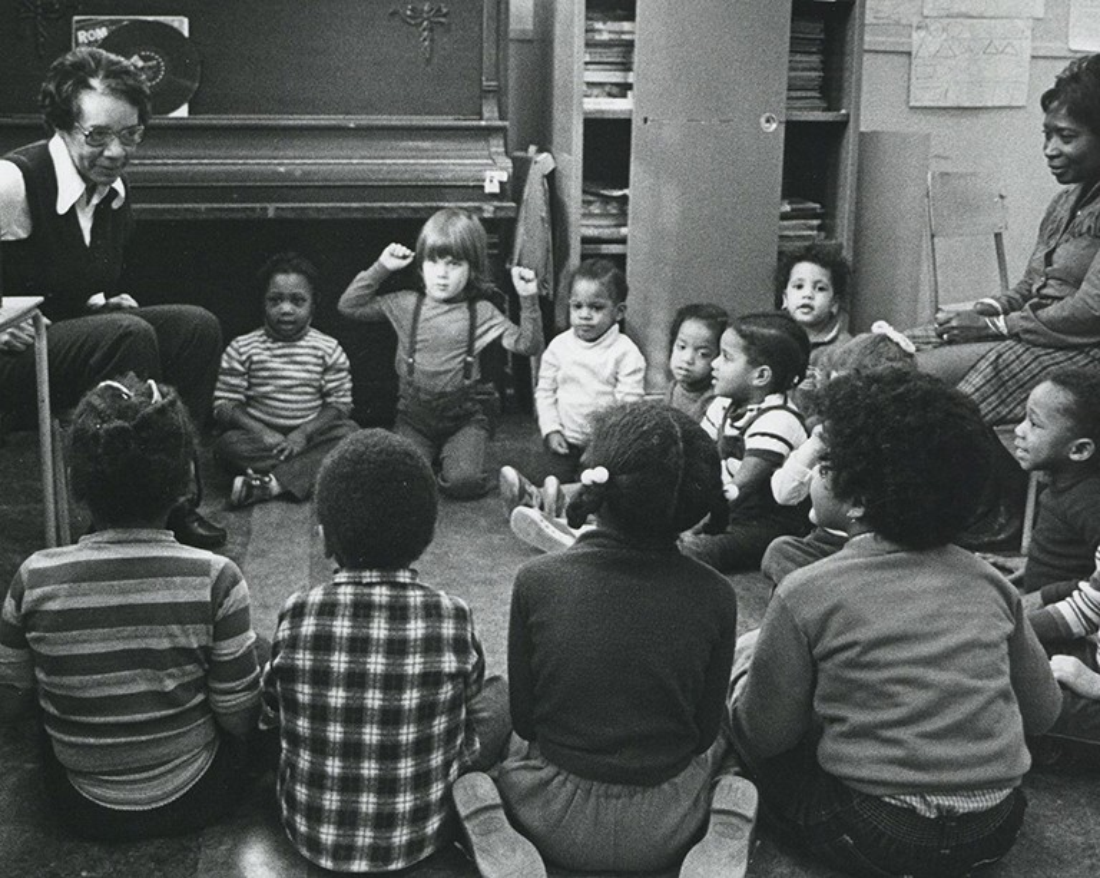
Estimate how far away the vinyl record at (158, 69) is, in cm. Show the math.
Edge pixels: (123, 23), (188, 104)
Real size ≈ 30.6 cm
Apparent size = √((188 − 123)² + (104 − 23)²) = 104 px
Focal length ≈ 1430 px
Distance from the camera = focal length × real size ÷ apparent size = 1430 × 30.6 ÷ 104 = 420.8 cm
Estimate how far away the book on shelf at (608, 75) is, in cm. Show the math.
Edge pixels: (583, 74), (633, 76)
Real size ≈ 15.3 cm
Apparent size = √((633 − 583)² + (76 − 74)²) = 50 px
Distance from the camera = focal length × real size ÷ apparent size = 1430 × 15.3 ÷ 50 = 437.6 cm
